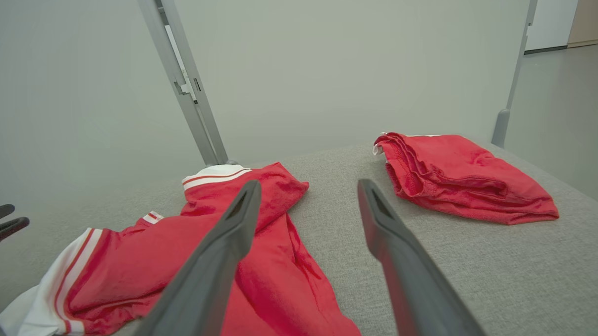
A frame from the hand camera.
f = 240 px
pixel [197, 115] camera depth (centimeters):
71.7
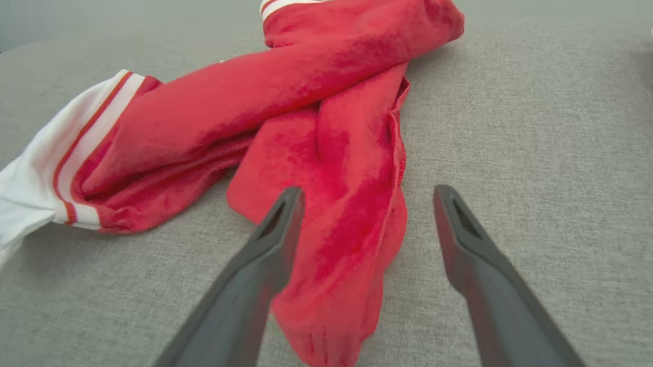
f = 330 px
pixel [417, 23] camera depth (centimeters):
20.1
